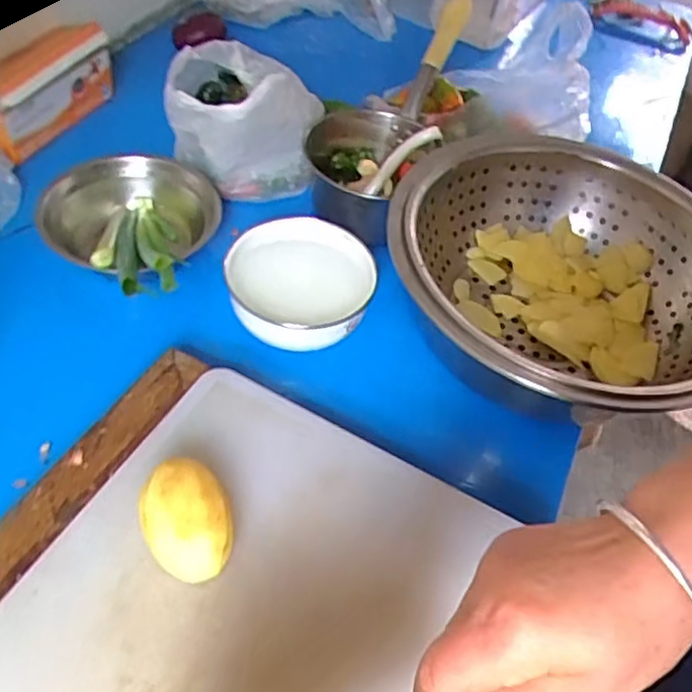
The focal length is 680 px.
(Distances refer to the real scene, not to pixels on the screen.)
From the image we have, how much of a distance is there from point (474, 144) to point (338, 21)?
0.440m

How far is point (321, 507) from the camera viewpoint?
0.492m

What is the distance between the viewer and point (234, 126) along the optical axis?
685 mm

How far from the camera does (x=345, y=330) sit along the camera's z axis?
622 millimetres

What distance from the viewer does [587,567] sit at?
0.277 m

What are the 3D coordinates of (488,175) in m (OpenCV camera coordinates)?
(0.149, -0.179, 0.713)

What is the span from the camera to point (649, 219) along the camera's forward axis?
0.703m

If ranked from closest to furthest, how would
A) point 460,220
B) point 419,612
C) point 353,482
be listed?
point 419,612
point 353,482
point 460,220

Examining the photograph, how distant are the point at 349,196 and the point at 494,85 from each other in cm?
35.4

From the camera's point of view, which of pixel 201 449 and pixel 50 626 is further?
pixel 201 449

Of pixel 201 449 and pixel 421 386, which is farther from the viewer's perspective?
pixel 421 386

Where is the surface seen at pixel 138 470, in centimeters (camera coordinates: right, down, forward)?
(-15.1, 9.0, 49.2)

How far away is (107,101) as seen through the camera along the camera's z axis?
862mm

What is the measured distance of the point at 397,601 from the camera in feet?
1.492

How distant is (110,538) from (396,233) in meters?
0.332

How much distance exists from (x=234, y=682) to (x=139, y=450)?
0.179 m

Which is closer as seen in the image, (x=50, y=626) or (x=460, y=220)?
(x=50, y=626)

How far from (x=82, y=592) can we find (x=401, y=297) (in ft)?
1.179

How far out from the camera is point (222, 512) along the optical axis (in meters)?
0.434

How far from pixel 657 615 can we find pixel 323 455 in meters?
0.287

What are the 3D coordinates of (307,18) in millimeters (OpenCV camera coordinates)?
(-58, -487, 1011)

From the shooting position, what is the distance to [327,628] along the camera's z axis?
0.438 meters

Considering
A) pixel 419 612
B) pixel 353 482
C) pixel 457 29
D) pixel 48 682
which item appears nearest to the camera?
pixel 48 682
